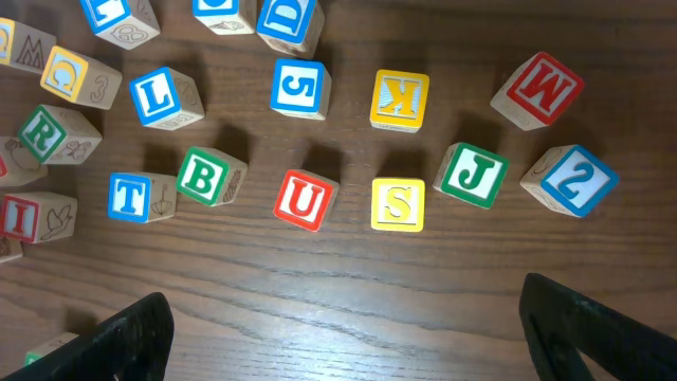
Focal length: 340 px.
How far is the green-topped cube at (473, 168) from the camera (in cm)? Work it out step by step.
Physical size ≈ 3.0 cm
Edge pixels: (462, 199), (481, 148)
Size in the image = √((481 - 462)² + (199 - 148)²) = 54 px
Distance = focal length · physical size / size in the image = 340 · 3.0 / 54 = 18.9 cm
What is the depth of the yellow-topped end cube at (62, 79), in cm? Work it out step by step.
Physical size ≈ 3.0 cm
Edge pixels: (57, 94), (72, 52)
Size in the image = √((72 - 57)² + (94 - 52)²) = 45 px
Distance = focal length · physical size / size in the image = 340 · 3.0 / 45 = 22.7 cm
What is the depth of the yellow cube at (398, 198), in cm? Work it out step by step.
Physical size ≈ 3.1 cm
Edge pixels: (397, 231), (399, 178)
Size in the image = √((399 - 397)² + (231 - 178)²) = 53 px
Distance = focal length · physical size / size in the image = 340 · 3.1 / 53 = 19.9 cm
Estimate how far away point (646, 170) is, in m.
0.20
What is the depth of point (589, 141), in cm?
20.9
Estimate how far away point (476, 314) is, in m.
0.23
